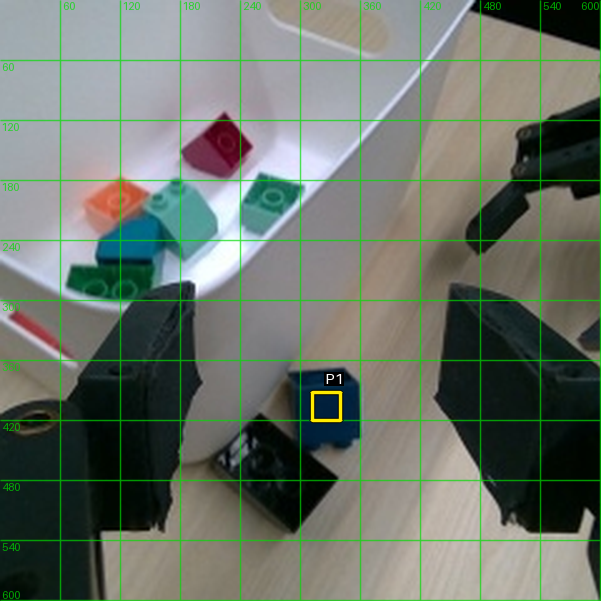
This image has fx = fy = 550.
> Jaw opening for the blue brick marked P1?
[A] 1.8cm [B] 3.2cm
B
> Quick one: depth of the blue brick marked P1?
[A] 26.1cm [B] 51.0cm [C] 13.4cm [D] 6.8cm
A
